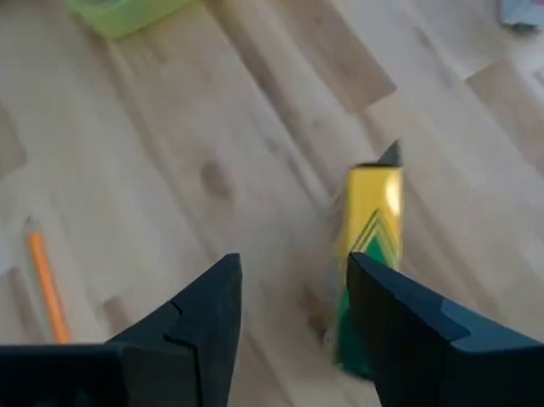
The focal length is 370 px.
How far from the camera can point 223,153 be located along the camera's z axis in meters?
0.270

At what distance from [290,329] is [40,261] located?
0.185 metres

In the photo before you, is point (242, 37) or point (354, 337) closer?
point (354, 337)

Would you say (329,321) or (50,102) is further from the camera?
(50,102)

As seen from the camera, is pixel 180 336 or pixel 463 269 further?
pixel 463 269

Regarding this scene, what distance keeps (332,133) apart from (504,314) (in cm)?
16.6

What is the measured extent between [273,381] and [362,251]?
11.9cm

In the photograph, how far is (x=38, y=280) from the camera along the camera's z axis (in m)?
0.259

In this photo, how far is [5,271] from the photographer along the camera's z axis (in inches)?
10.33

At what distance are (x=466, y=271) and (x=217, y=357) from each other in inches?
8.84

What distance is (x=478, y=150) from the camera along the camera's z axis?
0.262 meters

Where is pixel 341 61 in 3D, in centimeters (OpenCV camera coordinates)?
(5.2, -10.7, 27.9)

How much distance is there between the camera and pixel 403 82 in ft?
0.900

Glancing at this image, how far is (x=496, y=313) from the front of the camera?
0.242 metres

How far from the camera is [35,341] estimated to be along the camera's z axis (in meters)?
0.251

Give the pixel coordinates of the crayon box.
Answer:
(366,255)

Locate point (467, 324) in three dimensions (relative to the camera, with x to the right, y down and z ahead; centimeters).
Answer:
(3.4, 2.1, 6.5)

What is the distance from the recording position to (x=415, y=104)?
0.271m
